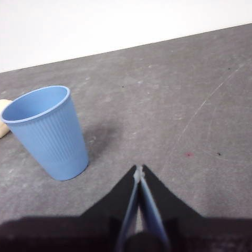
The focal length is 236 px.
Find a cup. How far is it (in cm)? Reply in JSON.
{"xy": [48, 131], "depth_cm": 26.7}
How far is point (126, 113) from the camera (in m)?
0.418
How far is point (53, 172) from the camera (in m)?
0.308
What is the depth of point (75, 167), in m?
0.309
